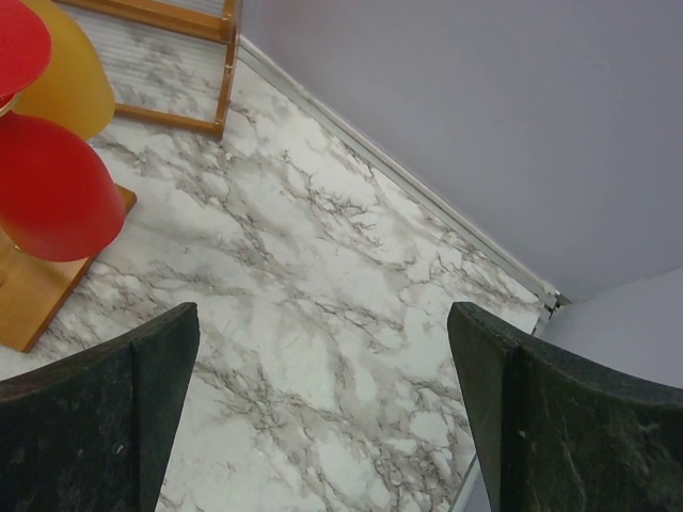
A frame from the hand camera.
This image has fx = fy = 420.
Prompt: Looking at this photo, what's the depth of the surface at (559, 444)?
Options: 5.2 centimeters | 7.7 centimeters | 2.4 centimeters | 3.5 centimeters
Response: 7.7 centimeters

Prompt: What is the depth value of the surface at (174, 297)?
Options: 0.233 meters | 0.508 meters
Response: 0.508 meters

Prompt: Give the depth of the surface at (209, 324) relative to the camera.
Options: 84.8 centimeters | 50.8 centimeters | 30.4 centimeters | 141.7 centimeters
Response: 50.8 centimeters

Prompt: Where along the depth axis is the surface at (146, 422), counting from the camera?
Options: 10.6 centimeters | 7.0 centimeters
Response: 10.6 centimeters

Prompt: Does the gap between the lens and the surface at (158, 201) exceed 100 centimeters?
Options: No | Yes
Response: No

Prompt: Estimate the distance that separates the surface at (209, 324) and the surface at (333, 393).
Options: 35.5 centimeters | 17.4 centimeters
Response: 17.4 centimeters

